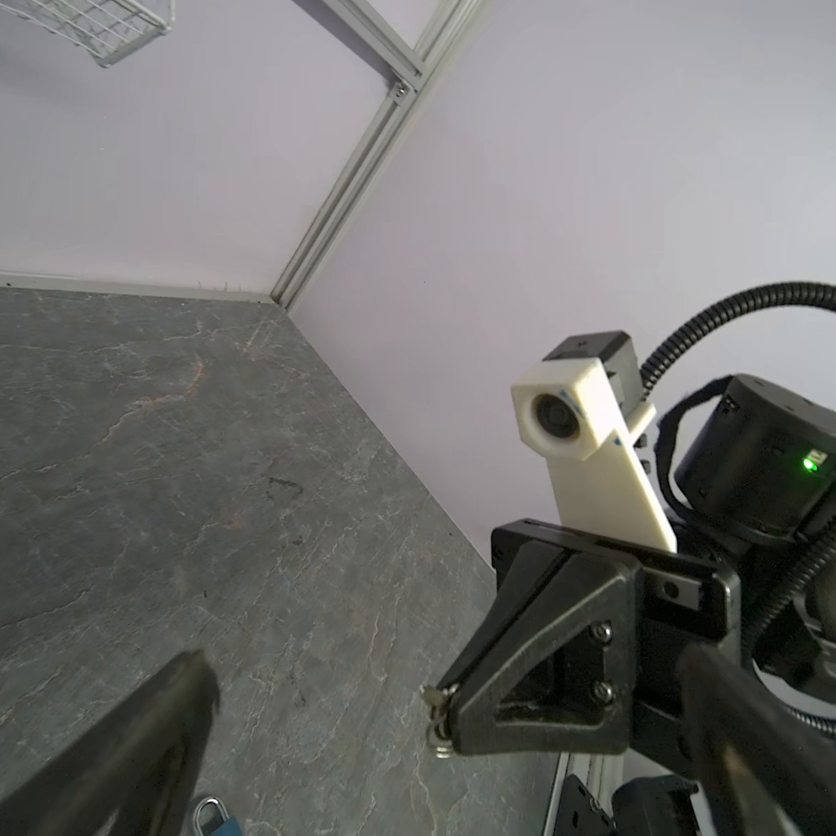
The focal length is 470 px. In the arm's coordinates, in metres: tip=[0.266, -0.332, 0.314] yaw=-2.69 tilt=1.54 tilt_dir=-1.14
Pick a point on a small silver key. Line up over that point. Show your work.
Small silver key: at (438, 713)
Where the gripper would land: below the picture
Gap right in the picture ~ 0.035 m
Gap up in the picture ~ 0.026 m
Picture right, in the arm's axes = (cos(yaw), sin(yaw)) = (cos(-2.69), sin(-2.69)) = (-0.900, -0.436)
Picture up, in the arm's axes = (-sin(yaw), cos(yaw)) = (0.436, -0.900)
Move = gap right * picture right + gap up * picture up = 0.035 * (-0.900, -0.436) + 0.026 * (0.436, -0.900) = (-0.020, -0.039) m
New position = tip + move = (0.266, -0.332) + (-0.020, -0.039) = (0.246, -0.371) m
Distance to move = sqrt((-0.020)**2 + (-0.039)**2) = 0.044 m
Lined up to begin with (within 0.02 m)? 0.044 >= 0.02, so no
